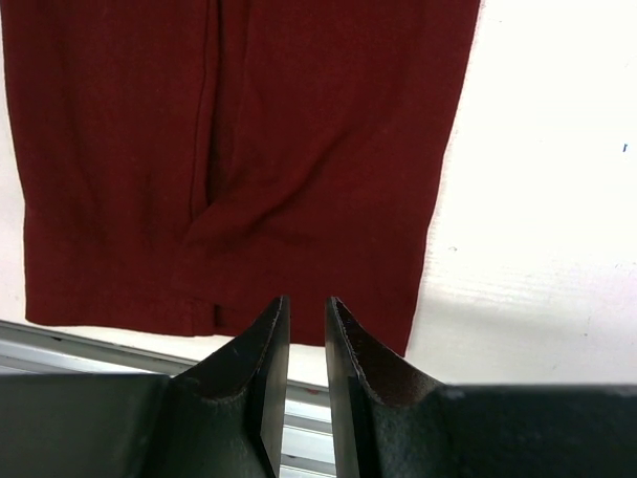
How much more must the gripper move forward for its fingers to be level with the maroon cloth seen at column 223, row 156 (millimeters)? Roughly is fine. -> approx. 98 mm
In which direction and by how much should the end effector translate sideways to align with the maroon cloth seen at column 223, row 156 (millimeters)? Roughly is fine. -> left 44 mm
